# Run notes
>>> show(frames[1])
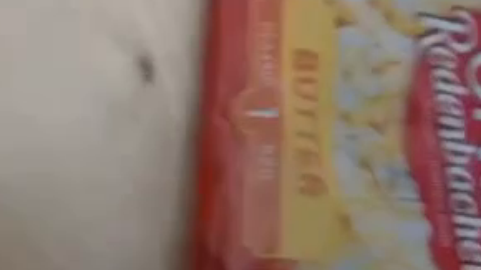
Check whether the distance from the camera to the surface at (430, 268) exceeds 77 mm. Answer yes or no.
yes
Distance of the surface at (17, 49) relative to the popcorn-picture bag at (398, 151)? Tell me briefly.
About 84 mm apart.
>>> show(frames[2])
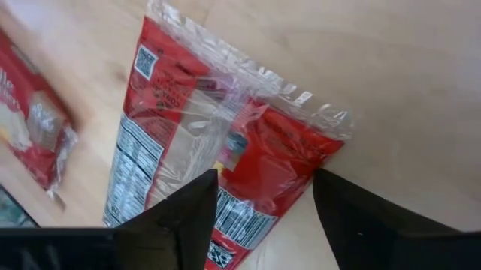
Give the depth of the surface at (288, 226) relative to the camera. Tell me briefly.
Approximately 100 mm.
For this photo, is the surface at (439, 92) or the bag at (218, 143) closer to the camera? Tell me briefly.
Pretty sure it's the surface at (439, 92).
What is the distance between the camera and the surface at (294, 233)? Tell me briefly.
100 mm.
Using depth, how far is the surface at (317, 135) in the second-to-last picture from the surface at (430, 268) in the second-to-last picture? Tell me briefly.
~39 mm
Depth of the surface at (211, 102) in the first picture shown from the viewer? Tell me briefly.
Around 113 mm.
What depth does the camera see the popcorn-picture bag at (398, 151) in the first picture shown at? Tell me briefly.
Around 126 mm.
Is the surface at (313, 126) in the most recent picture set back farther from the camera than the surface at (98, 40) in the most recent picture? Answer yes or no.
no
